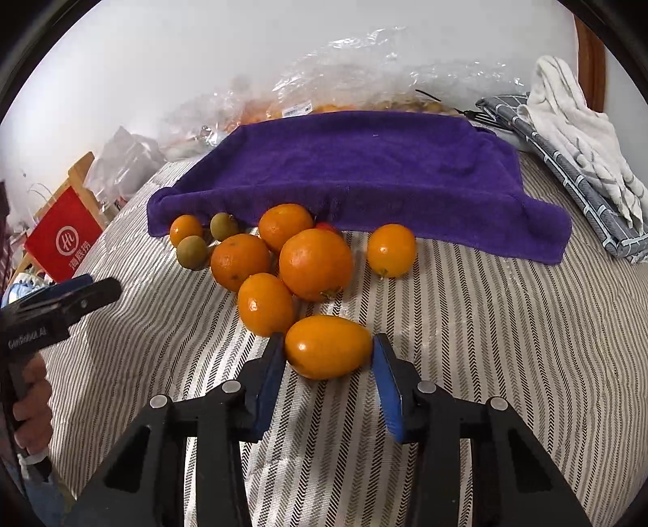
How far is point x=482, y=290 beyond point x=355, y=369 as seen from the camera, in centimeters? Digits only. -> 2.5
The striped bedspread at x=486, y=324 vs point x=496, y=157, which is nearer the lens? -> striped bedspread at x=486, y=324
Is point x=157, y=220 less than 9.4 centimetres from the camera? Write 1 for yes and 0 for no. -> 0
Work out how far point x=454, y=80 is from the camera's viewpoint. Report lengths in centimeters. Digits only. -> 25.3
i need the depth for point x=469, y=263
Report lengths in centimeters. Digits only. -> 15.2
